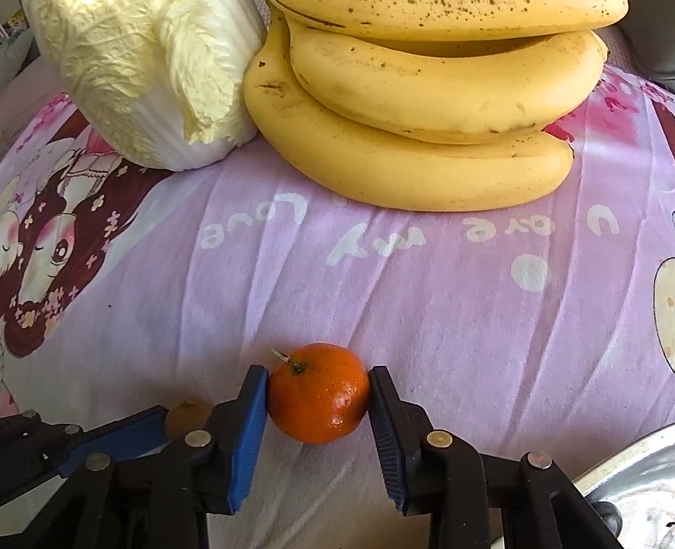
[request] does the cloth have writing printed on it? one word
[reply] Yes
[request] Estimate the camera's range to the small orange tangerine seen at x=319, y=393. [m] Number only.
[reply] 0.102
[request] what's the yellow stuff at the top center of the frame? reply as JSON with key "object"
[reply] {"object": "bananas"}
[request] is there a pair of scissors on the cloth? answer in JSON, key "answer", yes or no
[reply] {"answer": "no"}
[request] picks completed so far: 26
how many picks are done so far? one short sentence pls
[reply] 26 picks are done so far.
